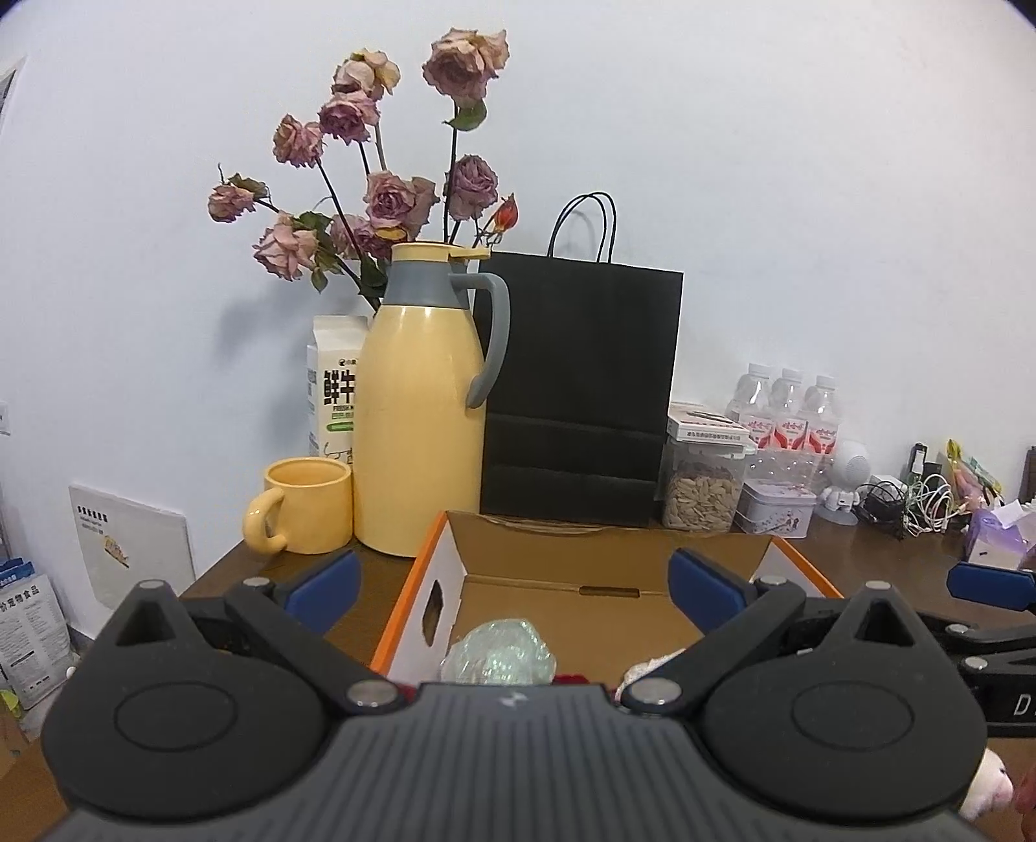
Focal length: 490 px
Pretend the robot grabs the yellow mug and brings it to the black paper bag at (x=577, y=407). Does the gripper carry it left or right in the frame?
right
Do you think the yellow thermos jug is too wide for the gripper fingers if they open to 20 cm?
no
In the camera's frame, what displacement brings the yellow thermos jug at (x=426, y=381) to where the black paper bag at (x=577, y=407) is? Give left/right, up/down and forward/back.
right: 15.7 cm / down: 1.6 cm / forward: 14.7 cm
